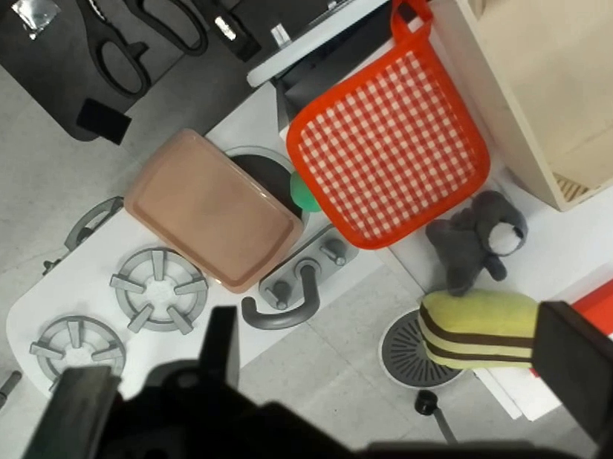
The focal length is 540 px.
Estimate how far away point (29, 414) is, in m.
1.422
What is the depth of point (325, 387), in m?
1.397
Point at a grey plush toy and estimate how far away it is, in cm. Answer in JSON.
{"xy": [469, 241], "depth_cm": 34.4}
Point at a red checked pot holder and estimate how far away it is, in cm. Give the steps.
Position in the image: (388, 152)
Endpoints: (302, 178), (453, 85)
Span in the image = √((453 − 302)² + (178 − 85)²) = 177 px
Actual span ≈ 10.7 cm
Distance from the camera = focal length × actual span ÷ span in the image = 540 × 10.7 ÷ 177 = 32.6 cm
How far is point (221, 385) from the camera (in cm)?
11.4
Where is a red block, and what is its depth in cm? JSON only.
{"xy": [610, 304], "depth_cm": 37.9}
